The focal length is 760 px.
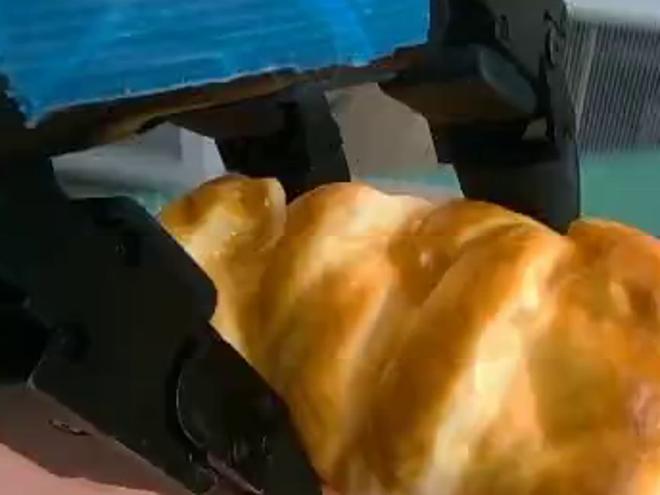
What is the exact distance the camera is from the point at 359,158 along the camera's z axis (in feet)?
4.705

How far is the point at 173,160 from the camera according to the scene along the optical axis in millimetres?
1445

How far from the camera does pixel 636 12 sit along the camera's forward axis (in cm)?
85.2

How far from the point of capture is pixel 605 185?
432 mm

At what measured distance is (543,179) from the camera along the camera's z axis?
5.27 inches
